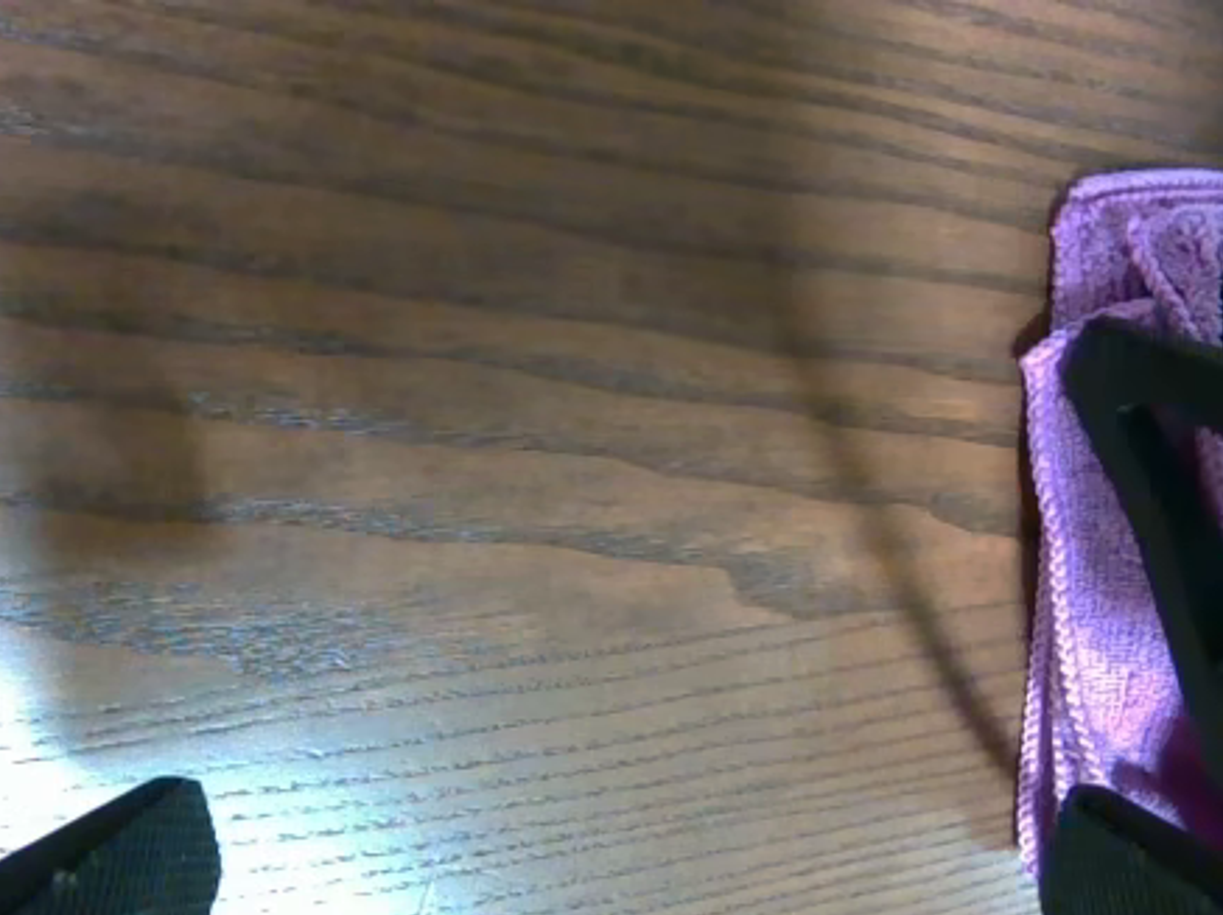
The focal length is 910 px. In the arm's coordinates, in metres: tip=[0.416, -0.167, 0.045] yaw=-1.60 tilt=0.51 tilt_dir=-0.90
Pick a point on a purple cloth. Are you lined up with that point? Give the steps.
Purple cloth: pixel (1157, 228)
Going straight down, the gripper lands at: (480, 675)
Error right in the image ~ 0.132 m
Error up in the image ~ 0.076 m
Image right, in the arm's axes = (cos(yaw), sin(yaw)) = (cos(-1.60), sin(-1.60)) = (-0.029, -1.000)
Image up, in the arm's axes = (-sin(yaw), cos(yaw)) = (1.000, -0.029)
Move = error right * image right + error up * image up = 0.132 * (-0.029, -1.000) + 0.076 * (1.000, -0.029) = (0.072, -0.134) m
Target = tip + move = (0.416, -0.167) + (0.072, -0.134) = (0.488, -0.301) m
Length of the move = sqrt(0.072**2 + (-0.134)**2) = 0.152 m
Lined up (within 0.02 m)? 0.152 >= 0.02, so no
